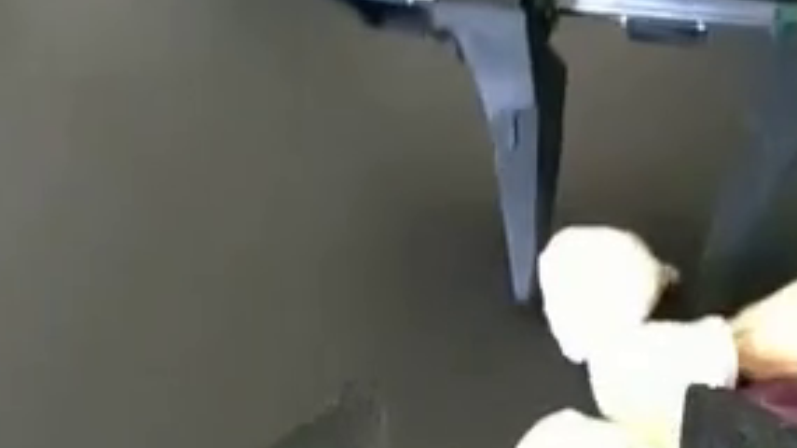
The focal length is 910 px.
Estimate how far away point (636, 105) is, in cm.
30.4
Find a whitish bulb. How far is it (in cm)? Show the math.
Pixel: (605, 278)
Edge pixels: (546, 313), (646, 246)
Span in the image = √((646 − 546)² + (313 − 246)²) = 120 px
Physical span ≈ 3.0 cm
Depth = focal length × physical span / span in the image = 910 × 3.0 / 120 = 22.8 cm
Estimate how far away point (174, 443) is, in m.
0.23
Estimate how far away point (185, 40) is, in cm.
37.2
